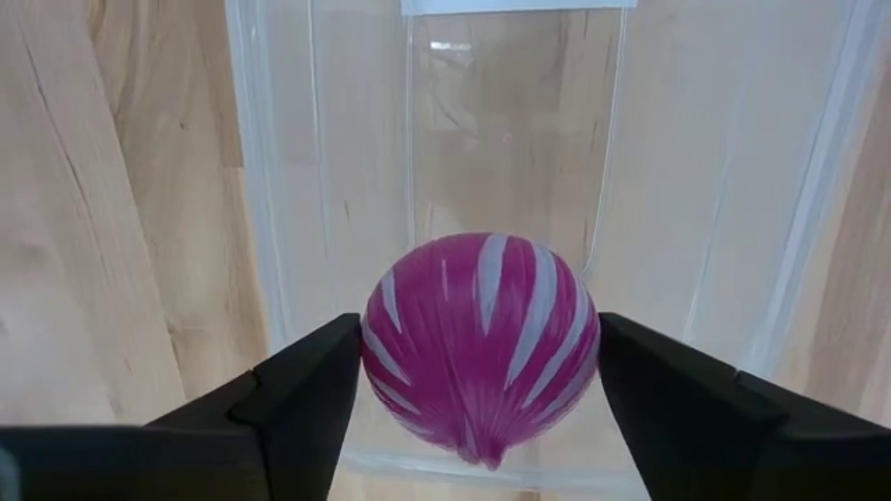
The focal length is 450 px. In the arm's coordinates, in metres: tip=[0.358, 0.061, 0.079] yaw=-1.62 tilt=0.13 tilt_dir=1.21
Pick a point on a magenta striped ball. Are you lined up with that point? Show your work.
Magenta striped ball: pixel (481, 350)
Going straight down, the gripper lands at: (488, 331)
Error right in the picture: about 0.000 m
Error up in the picture: about 0.008 m (measured in the arm's xy plane; from this camera angle, the point appears below the landing spot)
Picture right, in the arm's axes = (cos(yaw), sin(yaw)) = (cos(-1.62), sin(-1.62)) = (-0.049, -0.999)
Picture up, in the arm's axes = (-sin(yaw), cos(yaw)) = (0.999, -0.049)
Move = error right * picture right + error up * picture up = 0.000 * (-0.049, -0.999) + 0.008 * (0.999, -0.049) = (0.008, 0.000) m
New position = tip + move = (0.358, 0.061) + (0.008, 0.000) = (0.366, 0.061) m
Length of the move = sqrt(0.008^2 + 0.000^2) = 0.008 m
Lined up (within 0.02 m)? 0.008 < 0.02, so yes
